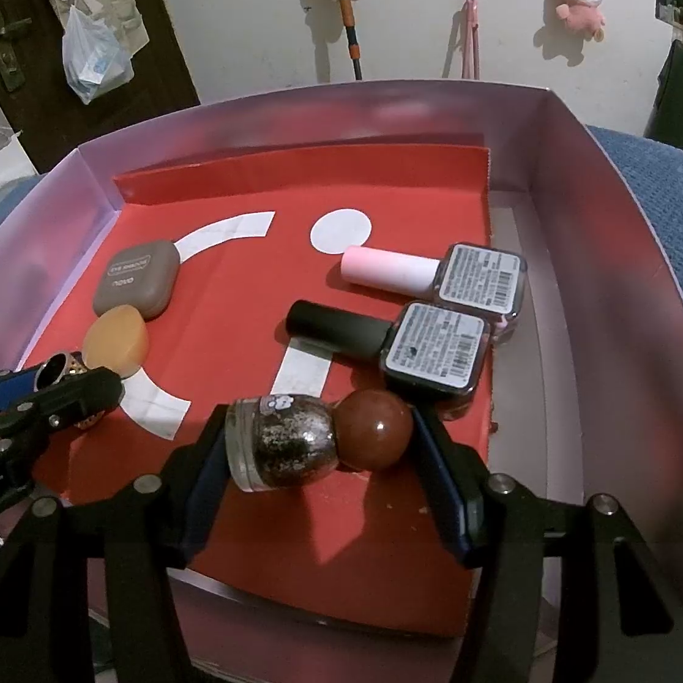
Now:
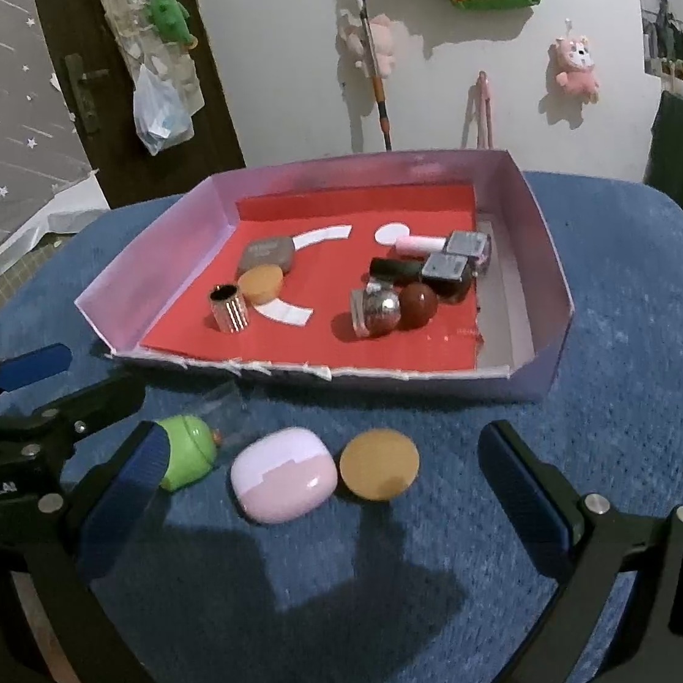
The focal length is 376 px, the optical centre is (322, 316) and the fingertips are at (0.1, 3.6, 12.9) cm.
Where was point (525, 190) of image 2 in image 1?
[597, 162]
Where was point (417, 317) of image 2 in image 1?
[368, 463]
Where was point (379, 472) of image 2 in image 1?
out of view
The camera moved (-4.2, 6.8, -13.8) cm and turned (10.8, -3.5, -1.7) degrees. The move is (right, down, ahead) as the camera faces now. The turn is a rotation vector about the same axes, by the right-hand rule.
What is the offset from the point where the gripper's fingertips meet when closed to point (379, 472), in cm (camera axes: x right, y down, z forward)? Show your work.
Match in image 1: out of view, so can't triangulate
Estimated depth ≈ 16.2 cm
Right of the camera ≈ 2.7 cm
Down from the camera ≈ 7.2 cm
From the fingertips = (right, down, depth) - fingertips = (2.7, 7.2, 16.2) - (0.1, 3.6, 12.9) = (2.6, 3.6, 3.3) cm
Between the fingers? no
